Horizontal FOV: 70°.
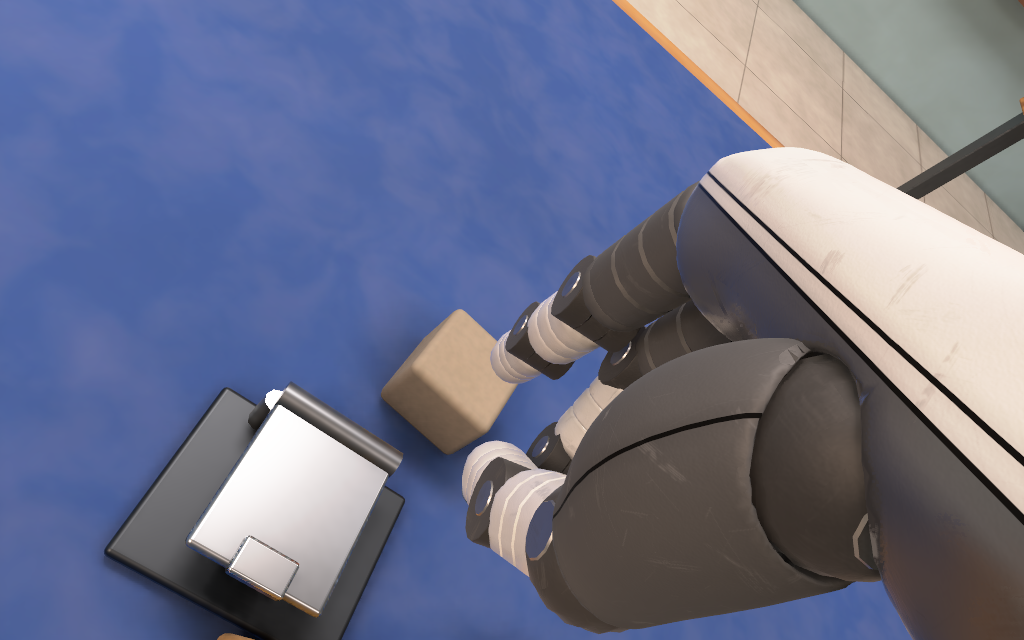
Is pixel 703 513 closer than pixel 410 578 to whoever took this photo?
Yes

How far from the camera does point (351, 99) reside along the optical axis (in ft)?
1.802

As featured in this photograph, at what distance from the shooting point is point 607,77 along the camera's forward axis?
77.2 cm

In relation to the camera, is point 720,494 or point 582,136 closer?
point 720,494

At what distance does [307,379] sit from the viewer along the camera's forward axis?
0.430m

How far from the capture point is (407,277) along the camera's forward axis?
505 millimetres

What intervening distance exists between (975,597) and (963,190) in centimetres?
462.0

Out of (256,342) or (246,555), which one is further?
(256,342)

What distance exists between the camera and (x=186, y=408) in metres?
0.384

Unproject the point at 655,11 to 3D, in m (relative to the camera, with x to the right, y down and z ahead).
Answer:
(0.548, -1.179, 2.803)

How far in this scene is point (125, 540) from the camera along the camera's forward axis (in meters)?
0.335

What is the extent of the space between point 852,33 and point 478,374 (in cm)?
407.2

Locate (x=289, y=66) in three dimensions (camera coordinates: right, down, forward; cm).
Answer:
(-16.1, -18.3, 52.9)

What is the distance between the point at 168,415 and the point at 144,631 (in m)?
0.103

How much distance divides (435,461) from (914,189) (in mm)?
2730

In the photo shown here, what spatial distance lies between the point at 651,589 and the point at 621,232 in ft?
1.848

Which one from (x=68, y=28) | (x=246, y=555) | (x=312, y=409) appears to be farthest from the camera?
(x=68, y=28)

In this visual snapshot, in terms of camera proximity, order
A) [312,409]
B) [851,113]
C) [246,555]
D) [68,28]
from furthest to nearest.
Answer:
[851,113] → [68,28] → [312,409] → [246,555]

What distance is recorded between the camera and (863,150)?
3.387 m

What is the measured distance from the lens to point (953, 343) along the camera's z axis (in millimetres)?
86

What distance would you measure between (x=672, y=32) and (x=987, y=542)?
9.868 feet

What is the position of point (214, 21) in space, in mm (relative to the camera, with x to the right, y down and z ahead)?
(-206, -207, 508)

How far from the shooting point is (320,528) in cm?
35.1
